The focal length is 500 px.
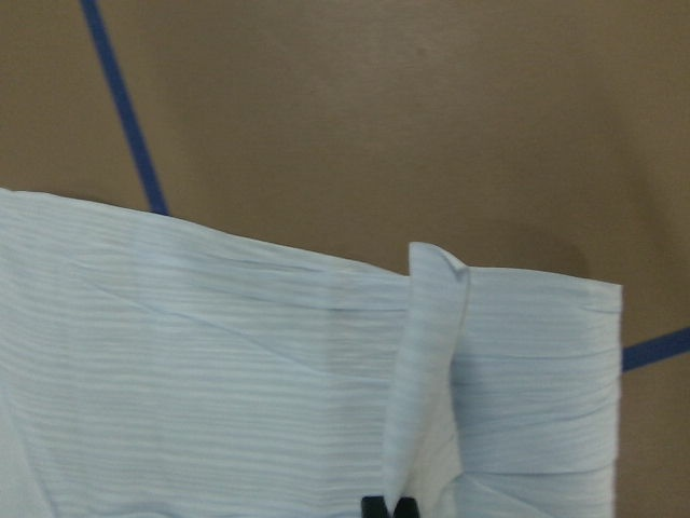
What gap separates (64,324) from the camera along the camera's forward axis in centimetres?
27.2

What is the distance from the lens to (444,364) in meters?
0.226

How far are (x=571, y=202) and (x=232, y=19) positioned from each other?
0.192 meters

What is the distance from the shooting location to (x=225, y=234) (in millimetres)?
256

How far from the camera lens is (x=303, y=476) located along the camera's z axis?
24.5cm

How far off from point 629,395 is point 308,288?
152 millimetres

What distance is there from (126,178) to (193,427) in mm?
136

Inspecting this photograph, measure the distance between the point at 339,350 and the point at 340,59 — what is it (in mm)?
143

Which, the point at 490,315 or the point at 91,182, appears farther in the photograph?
the point at 91,182

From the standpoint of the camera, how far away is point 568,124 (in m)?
0.227

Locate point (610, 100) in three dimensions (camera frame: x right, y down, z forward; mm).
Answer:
(119, -70, 224)

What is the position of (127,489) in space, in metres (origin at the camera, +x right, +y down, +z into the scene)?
(-0.116, 0.123, 0.264)

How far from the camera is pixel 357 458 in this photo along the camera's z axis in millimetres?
241

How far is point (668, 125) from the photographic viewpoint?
0.715 feet

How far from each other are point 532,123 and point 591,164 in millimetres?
32

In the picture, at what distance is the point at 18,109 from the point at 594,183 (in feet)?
1.006

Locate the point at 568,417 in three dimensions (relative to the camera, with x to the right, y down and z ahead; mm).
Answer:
(96, 69, 214)

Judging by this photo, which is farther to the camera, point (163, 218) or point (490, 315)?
point (163, 218)

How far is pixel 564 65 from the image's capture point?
0.750ft

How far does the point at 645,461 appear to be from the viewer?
218 mm

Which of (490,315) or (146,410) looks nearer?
(490,315)
